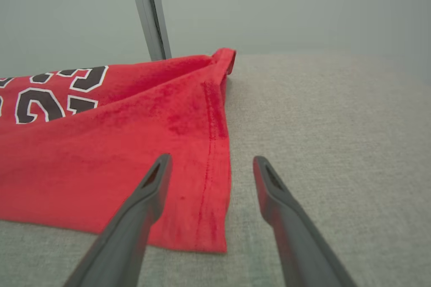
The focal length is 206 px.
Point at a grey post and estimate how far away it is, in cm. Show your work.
Location: (152, 29)
Edges: (143, 31), (166, 27)
Apparent span = √((166 − 143)² + (31 − 27)²) = 23 px
True span ≈ 6.5 cm
Depth = focal length × true span ÷ apparent span = 206 × 6.5 ÷ 23 = 58.2 cm
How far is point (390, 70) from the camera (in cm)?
27.4
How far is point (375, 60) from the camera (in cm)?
30.2
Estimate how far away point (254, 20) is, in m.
0.550
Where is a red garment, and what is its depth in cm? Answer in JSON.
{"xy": [84, 169], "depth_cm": 15.6}
